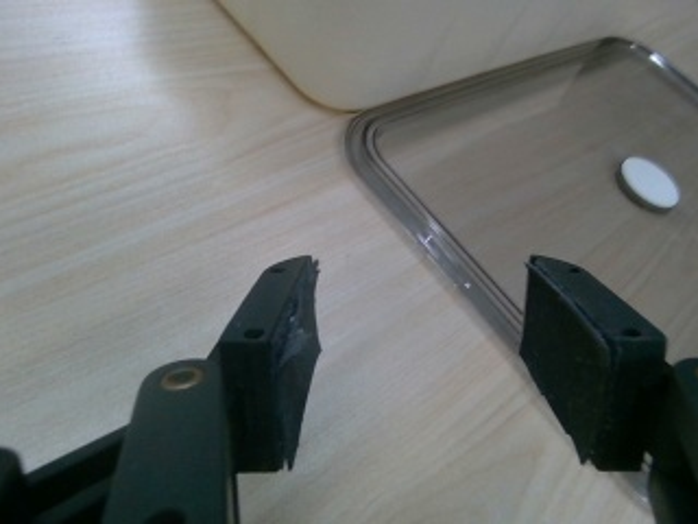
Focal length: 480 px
distance from camera to the spot at pixel (326, 210):
0.187 m.
deeper of the spot at pixel (291, 400) and the spot at pixel (566, 173):
The spot at pixel (566, 173).
closer to viewer the spot at pixel (308, 118) vs the spot at pixel (596, 49):
The spot at pixel (308, 118).
sensor-to-spot at pixel (430, 254) distance:
0.190 m.
the spot at pixel (70, 258) z-depth:
0.150 m.
